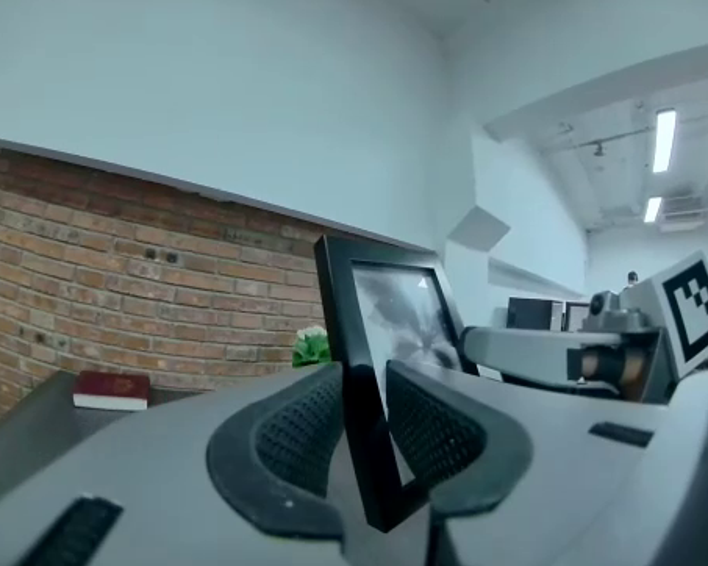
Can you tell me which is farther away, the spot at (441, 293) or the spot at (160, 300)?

the spot at (160, 300)

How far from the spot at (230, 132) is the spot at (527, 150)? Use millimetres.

2742 millimeters

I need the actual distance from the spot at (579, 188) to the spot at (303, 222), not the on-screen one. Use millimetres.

4113 millimeters

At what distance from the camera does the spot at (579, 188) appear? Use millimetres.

2528 millimeters

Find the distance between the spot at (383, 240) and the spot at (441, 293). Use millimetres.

866 millimeters

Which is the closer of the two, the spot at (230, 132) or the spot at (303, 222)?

the spot at (230, 132)

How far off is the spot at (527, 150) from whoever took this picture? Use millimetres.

1898 millimeters

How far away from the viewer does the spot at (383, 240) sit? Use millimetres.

987 millimeters

